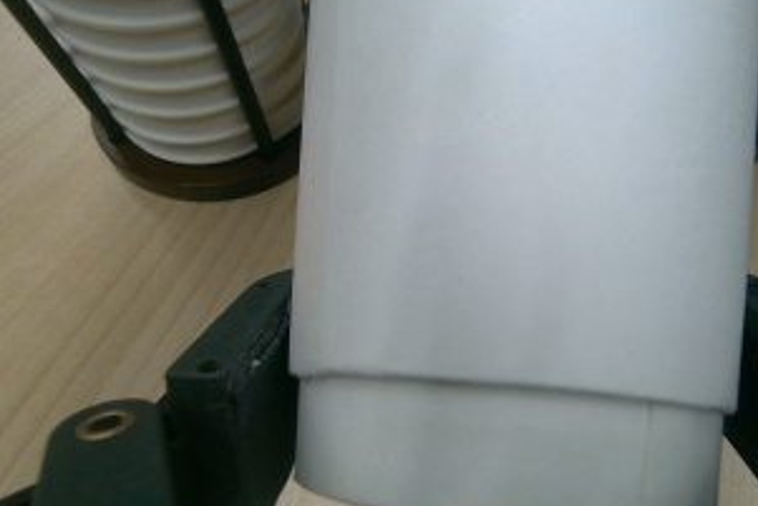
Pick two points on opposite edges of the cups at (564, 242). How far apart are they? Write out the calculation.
Real size ≈ 5.8 cm
Opposite edges: (298, 226), (745, 254)
Apparent size = √((745 − 298)² + (254 − 226)²) = 448 px
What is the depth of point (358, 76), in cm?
6.4
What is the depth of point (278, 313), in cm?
8.3
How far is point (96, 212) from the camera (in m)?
0.23
